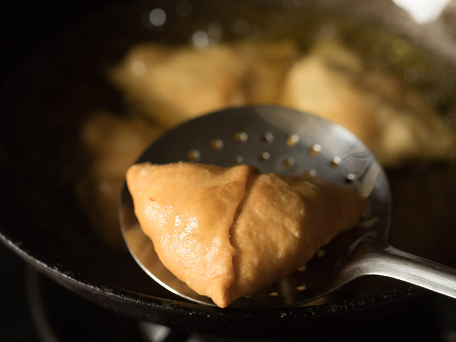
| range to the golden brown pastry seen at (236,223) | 26 centimeters. |
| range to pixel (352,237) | 29 centimeters. |
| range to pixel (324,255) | 29 centimeters. |
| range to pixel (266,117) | 34 centimeters. |
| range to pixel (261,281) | 26 centimeters. |
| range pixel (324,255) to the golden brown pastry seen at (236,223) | 5 centimeters. |
